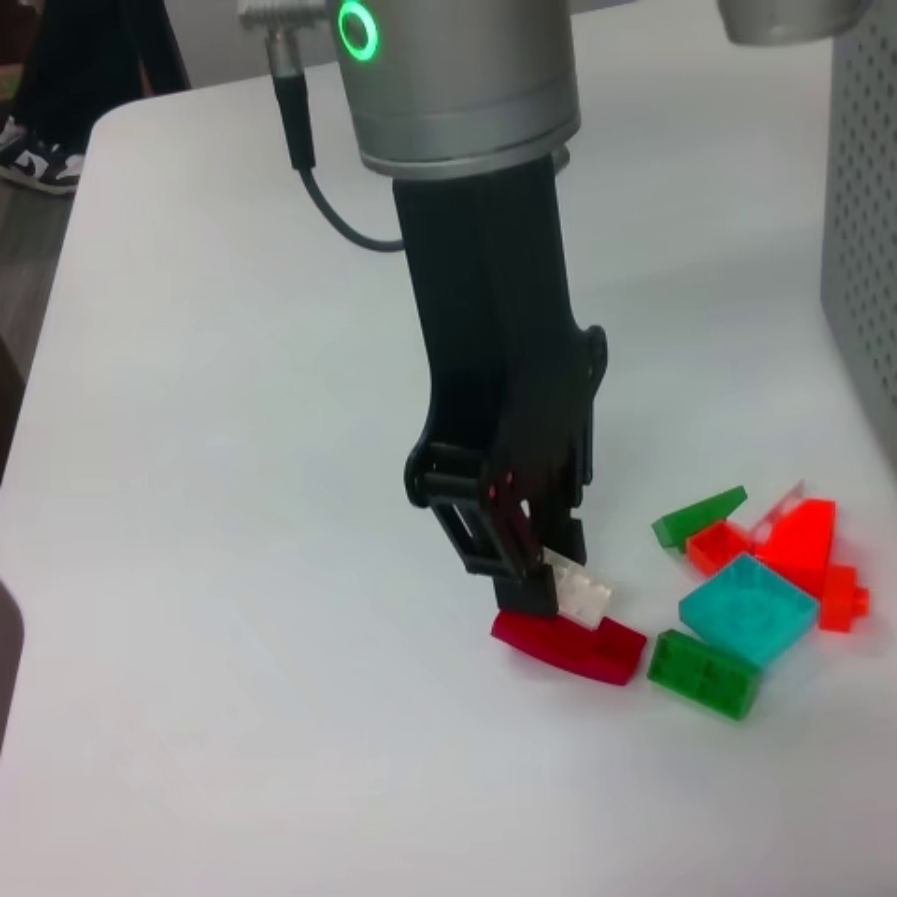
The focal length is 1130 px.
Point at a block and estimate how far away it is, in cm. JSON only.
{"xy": [712, 677], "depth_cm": 34.9}
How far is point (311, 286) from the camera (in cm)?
55.1
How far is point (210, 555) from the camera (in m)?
0.43
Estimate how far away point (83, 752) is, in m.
0.38
